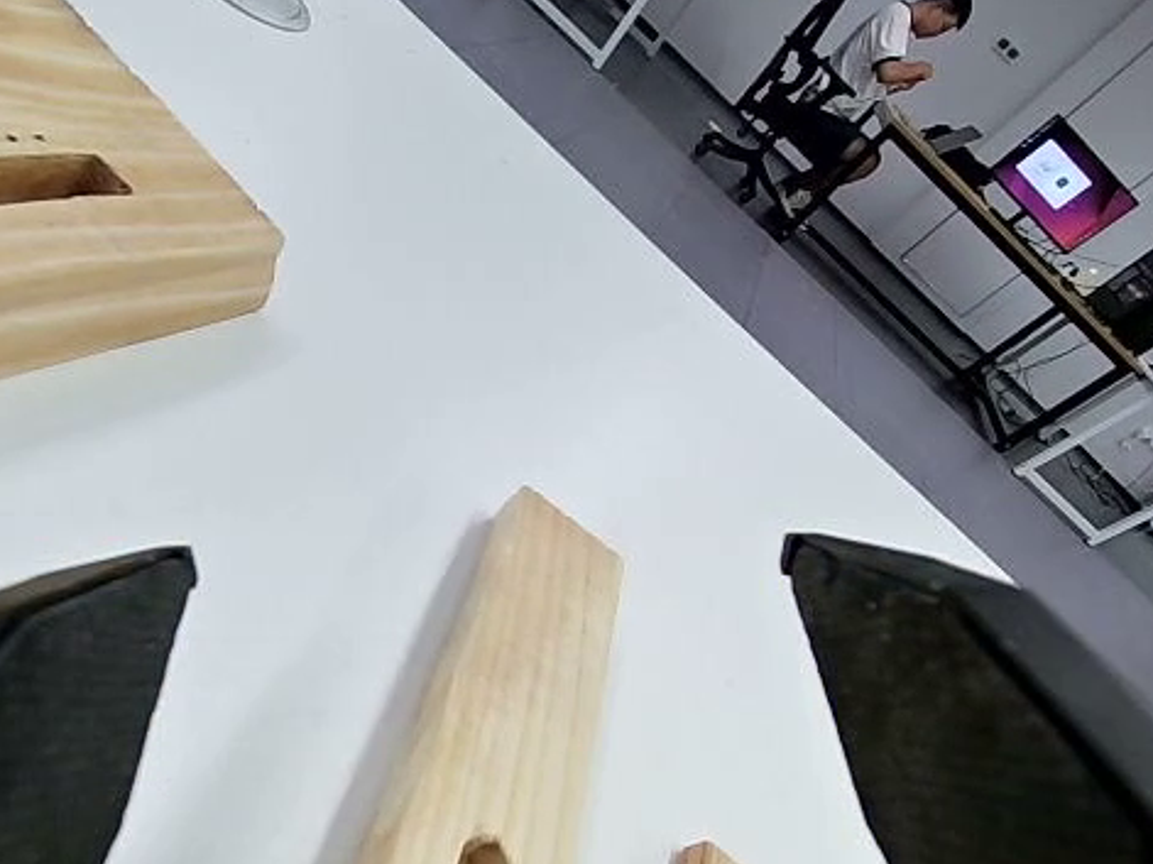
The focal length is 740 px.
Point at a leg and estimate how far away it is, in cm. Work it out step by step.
Location: (503, 789)
Edges: (377, 739), (581, 833)
Size in the image = √((581 - 377)² + (833 - 739)²) = 225 px
Real size ≈ 4.6 cm
Distance = focal length × real size / size in the image = 740 × 4.6 / 225 = 15.1 cm
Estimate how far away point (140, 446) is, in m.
0.166
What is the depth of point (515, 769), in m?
0.144
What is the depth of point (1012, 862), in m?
0.059
